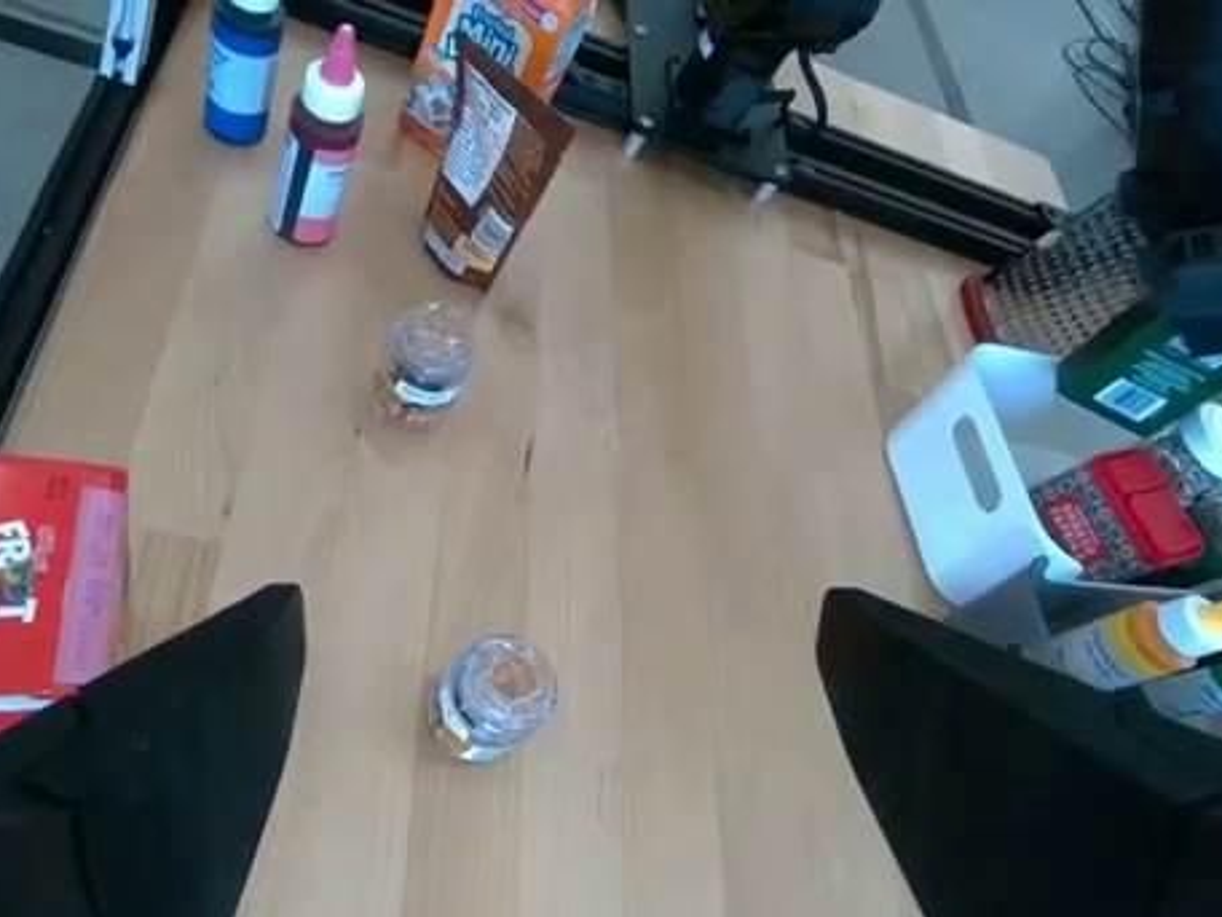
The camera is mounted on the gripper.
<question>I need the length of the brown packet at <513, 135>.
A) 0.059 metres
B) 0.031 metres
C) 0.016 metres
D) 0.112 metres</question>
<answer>D</answer>
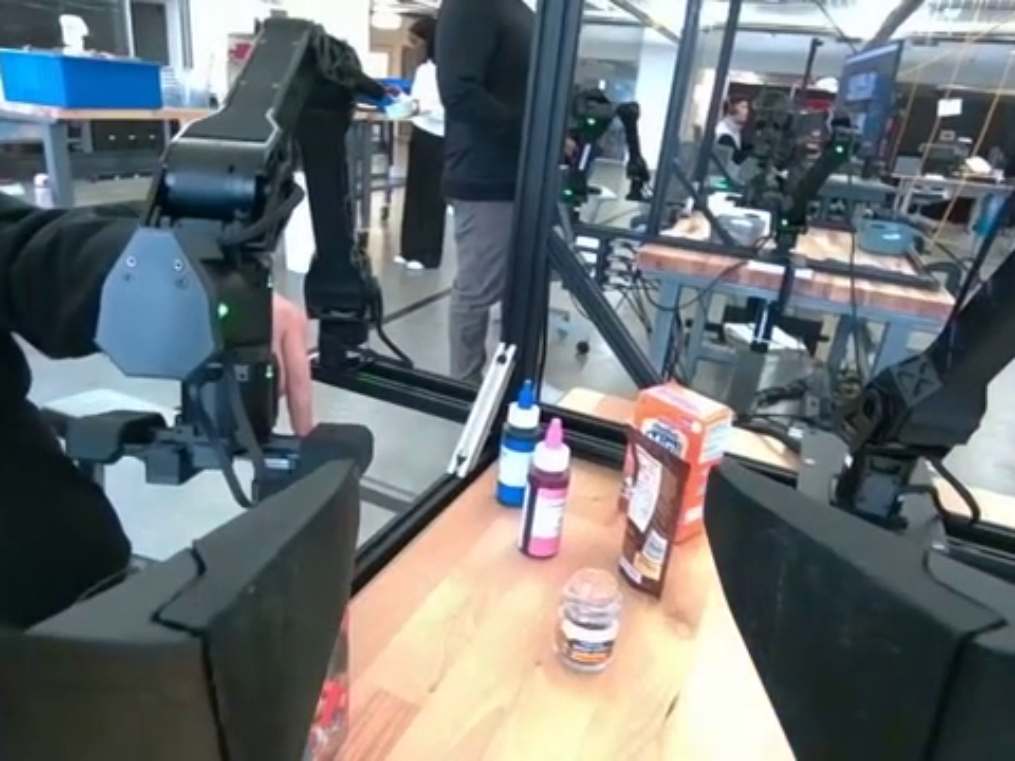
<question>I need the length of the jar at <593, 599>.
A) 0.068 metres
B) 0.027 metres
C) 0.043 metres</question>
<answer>A</answer>
